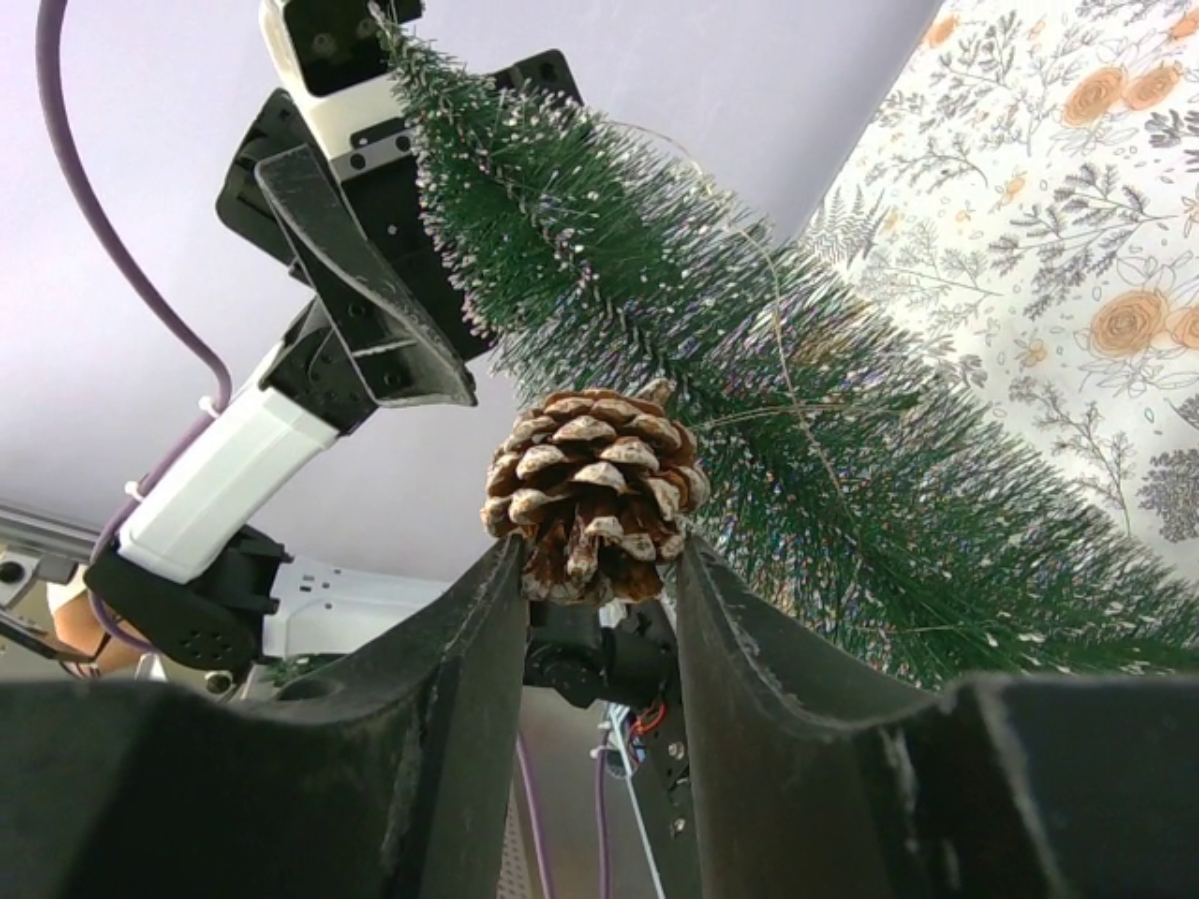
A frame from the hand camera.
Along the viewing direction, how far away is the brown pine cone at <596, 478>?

127 mm or so.

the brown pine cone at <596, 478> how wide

Probably around 42 mm.

